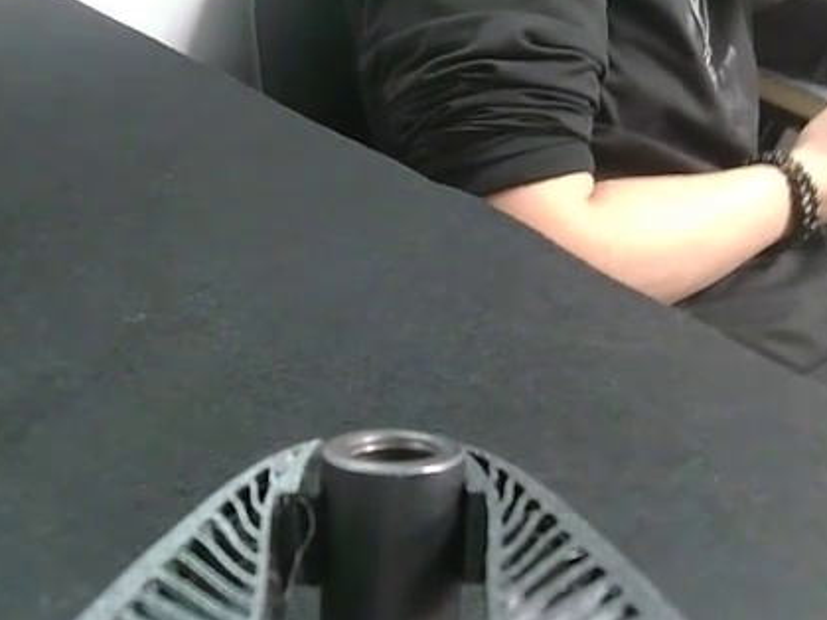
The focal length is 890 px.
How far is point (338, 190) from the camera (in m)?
0.43
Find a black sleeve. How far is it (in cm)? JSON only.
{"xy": [385, 579], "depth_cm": 11.8}
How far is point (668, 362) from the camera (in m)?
0.37
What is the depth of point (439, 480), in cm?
11.8
